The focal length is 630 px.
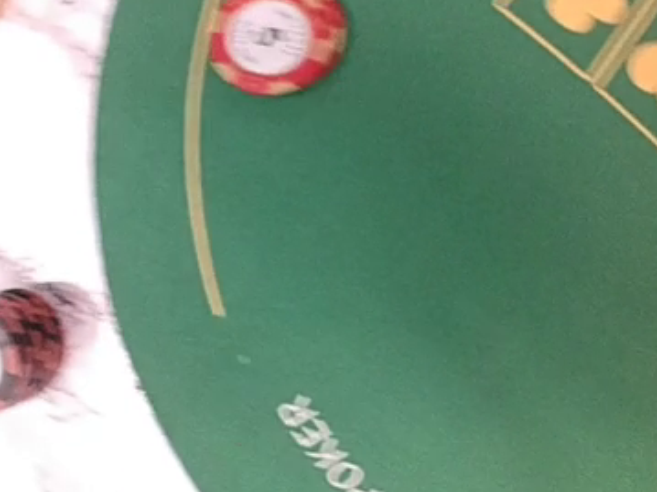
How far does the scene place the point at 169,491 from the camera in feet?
0.708

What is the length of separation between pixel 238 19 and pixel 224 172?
0.170 feet

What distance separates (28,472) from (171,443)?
0.064 m

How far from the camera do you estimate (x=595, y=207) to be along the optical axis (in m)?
0.207

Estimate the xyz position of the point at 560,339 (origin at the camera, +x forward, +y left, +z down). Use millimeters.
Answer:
(209, -81, 33)

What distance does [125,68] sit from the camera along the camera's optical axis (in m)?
0.210

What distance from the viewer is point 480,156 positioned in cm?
20.8

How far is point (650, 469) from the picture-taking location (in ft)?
0.688

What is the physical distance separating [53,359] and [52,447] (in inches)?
1.54

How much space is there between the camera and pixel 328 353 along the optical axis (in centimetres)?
21.1

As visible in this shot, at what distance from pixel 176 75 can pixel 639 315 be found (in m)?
0.185

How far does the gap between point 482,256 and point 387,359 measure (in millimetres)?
47

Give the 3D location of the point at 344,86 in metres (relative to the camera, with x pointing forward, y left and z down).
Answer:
(0.208, -0.005, -0.054)

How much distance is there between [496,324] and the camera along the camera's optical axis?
20.9 cm

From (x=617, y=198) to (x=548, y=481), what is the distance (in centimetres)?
10.6

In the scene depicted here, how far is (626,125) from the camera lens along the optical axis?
8.12 inches

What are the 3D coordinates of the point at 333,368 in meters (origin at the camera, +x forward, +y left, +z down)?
(0.211, -0.002, 0.041)

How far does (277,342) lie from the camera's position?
211mm
